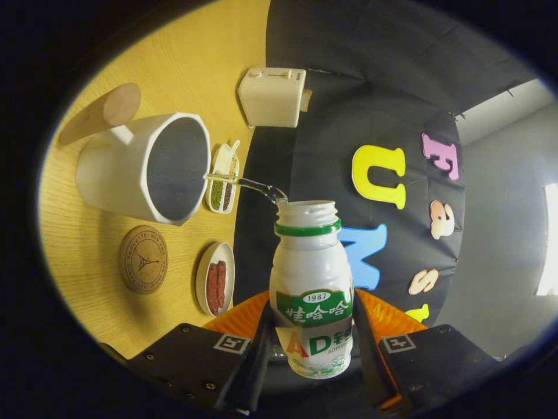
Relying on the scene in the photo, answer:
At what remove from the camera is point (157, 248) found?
0.713 ft

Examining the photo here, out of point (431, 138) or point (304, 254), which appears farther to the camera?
point (431, 138)

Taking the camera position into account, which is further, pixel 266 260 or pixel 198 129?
pixel 266 260

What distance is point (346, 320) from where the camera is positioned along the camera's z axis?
3.75 inches

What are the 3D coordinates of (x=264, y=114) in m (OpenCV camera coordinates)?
(-0.067, -0.382, 0.598)

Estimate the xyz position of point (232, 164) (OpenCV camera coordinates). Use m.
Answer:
(-0.145, -0.154, 0.551)

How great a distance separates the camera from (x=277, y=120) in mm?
645

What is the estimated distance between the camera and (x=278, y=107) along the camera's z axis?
1.780 feet

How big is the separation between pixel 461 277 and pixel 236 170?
1596 mm

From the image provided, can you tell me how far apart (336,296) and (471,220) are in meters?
1.574

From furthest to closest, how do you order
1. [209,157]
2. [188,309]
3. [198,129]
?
1. [188,309]
2. [209,157]
3. [198,129]

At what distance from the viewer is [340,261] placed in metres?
0.101

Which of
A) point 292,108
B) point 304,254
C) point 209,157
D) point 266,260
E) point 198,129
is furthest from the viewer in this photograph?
point 266,260

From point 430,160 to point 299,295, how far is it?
124.3 centimetres

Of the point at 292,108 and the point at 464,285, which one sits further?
the point at 464,285

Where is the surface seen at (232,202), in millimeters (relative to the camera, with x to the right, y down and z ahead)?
(-139, -25, 552)

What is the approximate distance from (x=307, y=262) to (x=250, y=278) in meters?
0.763

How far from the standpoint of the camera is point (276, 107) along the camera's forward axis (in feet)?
1.793

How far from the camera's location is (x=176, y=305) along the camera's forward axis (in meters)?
0.242

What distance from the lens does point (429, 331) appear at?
5.0 centimetres

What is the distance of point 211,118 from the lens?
352mm

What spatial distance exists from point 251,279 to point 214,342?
77.2cm

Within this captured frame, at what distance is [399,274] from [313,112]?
1.080 m
